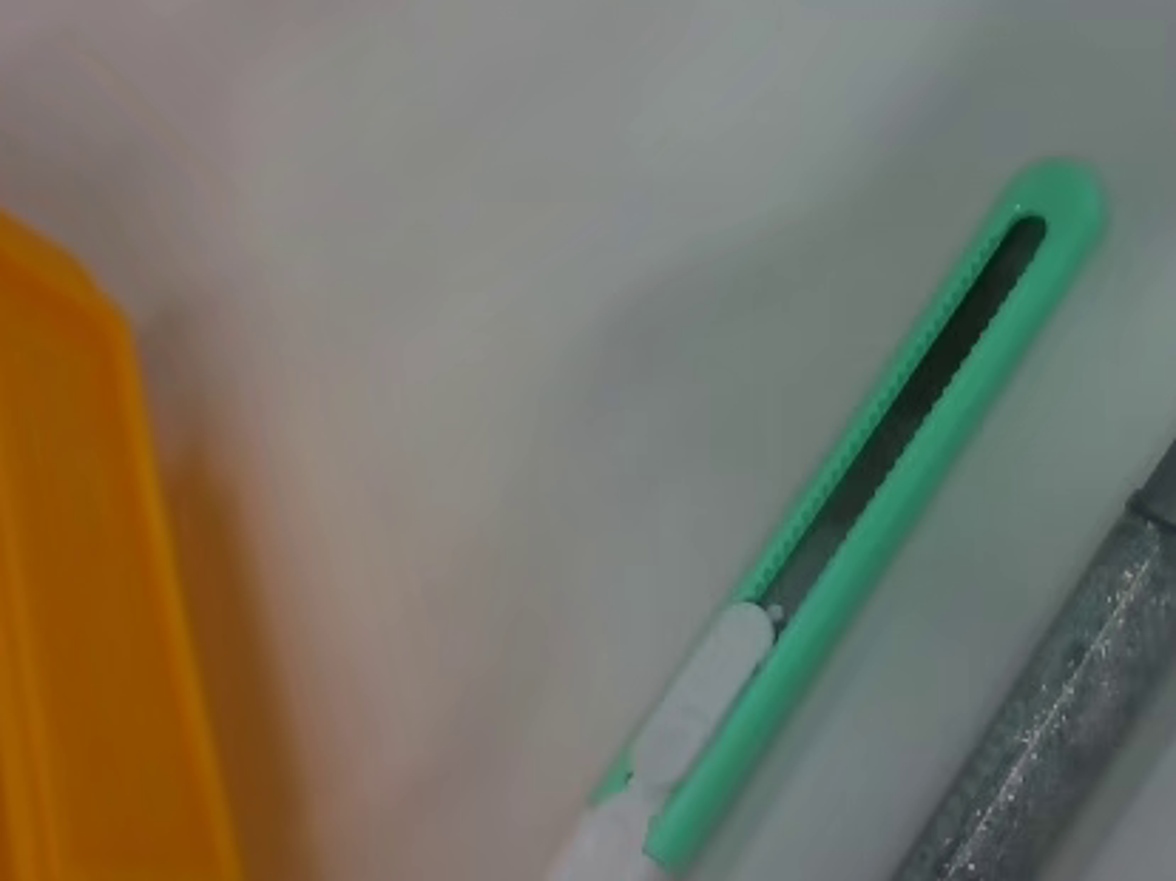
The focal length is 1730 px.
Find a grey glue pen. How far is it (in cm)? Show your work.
Position in the image: (1058, 734)
Edge pixels: (1031, 654), (1132, 717)
Size in the image = √((1132 - 1031)² + (717 - 654)²) = 119 px
Real size ≈ 1.5 cm
Distance = focal length · real size / size in the image = 1730 · 1.5 / 119 = 21.8 cm
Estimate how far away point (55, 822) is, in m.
0.21
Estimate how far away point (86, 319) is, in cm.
28.6
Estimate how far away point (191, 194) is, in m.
0.35
